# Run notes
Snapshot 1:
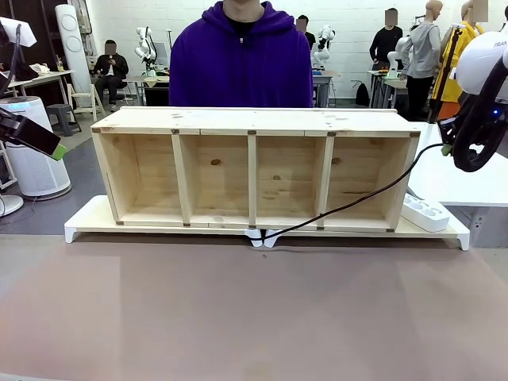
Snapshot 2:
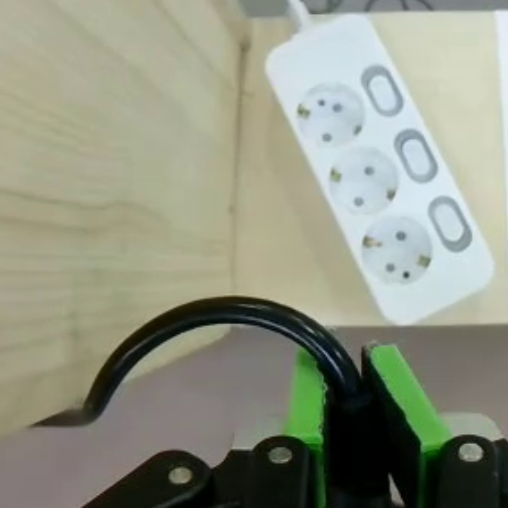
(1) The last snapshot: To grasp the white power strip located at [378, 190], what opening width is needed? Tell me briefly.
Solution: Maybe 6.7 centimeters.
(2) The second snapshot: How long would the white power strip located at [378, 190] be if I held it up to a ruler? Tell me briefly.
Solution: 17.4 centimeters, roughly.
